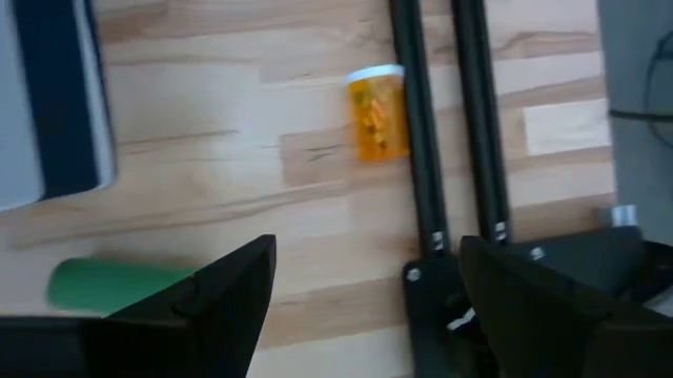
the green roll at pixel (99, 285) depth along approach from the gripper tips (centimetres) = 10.7
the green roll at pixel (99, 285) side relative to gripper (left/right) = left
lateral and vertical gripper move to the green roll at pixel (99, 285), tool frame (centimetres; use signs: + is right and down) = (-18.1, 9.3)
